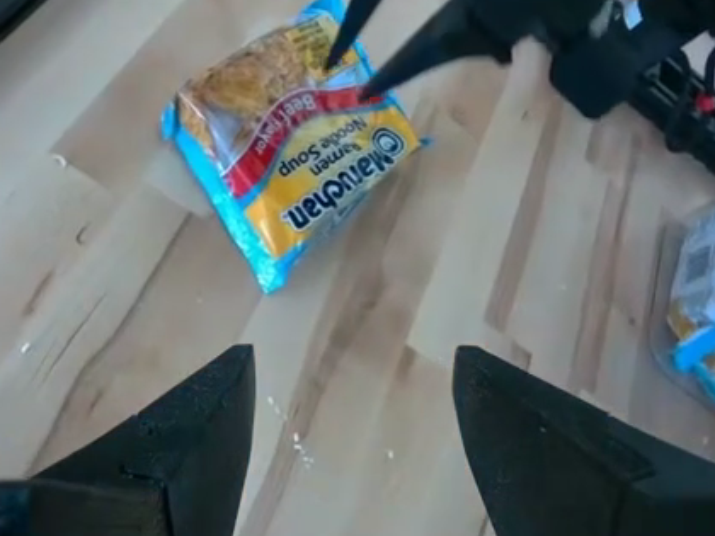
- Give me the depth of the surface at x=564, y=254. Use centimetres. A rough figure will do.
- 41 centimetres
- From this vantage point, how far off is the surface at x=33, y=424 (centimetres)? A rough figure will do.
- 23 centimetres
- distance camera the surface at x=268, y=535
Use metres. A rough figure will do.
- 0.26 metres
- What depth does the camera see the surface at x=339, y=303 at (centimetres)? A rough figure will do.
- 31 centimetres
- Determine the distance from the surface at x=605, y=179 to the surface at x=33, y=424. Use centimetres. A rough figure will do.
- 44 centimetres
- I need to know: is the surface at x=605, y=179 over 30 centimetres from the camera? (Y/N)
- Y
